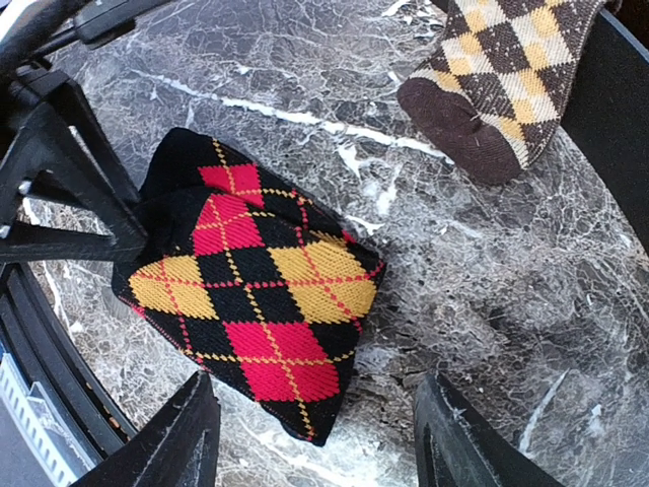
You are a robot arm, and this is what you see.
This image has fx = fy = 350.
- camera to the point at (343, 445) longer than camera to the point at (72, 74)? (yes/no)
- No.
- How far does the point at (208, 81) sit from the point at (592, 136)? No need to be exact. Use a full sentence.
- The distance separating the point at (592, 136) and the point at (208, 81) is roughly 9 inches.
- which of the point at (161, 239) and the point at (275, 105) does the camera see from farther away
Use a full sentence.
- For the point at (161, 239) versus the point at (275, 105), the deeper object is the point at (275, 105).
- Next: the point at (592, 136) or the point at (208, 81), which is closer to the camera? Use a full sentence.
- Comparing how far the point at (592, 136) and the point at (208, 81) are from the camera, the nearer is the point at (592, 136).
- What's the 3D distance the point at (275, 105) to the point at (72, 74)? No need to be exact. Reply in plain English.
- Straight-line distance, the point at (275, 105) to the point at (72, 74): 10 inches.
